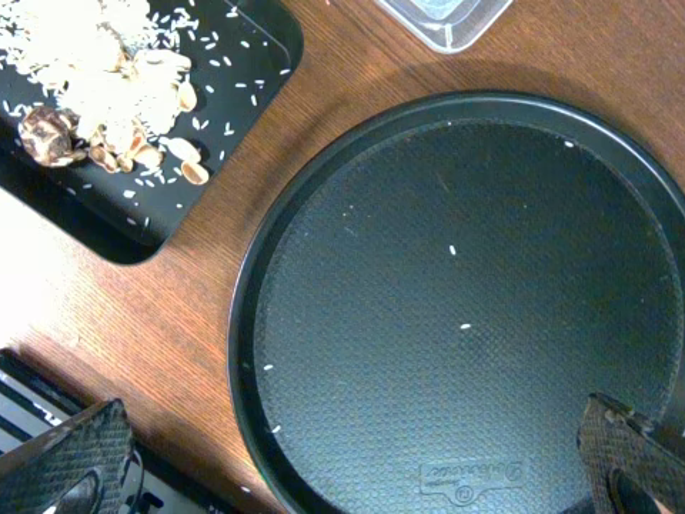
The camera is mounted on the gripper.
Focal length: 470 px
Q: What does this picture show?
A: A wooden surface holds a round black pan with a few white grains on it, beside a dark tray of white grains, pale shell-shaped pieces and a brown lump, with part of a clear plastic container and gripper parts at the edges.
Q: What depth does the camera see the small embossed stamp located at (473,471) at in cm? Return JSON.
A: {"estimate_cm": 35.7}
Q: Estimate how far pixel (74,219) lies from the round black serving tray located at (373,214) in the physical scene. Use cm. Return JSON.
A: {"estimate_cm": 19.7}
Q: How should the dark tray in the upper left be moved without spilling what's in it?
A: Keep it level and move slowly
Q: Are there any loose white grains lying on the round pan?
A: Yes, a few
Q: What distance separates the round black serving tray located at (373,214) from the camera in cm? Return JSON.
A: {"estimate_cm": 33.1}
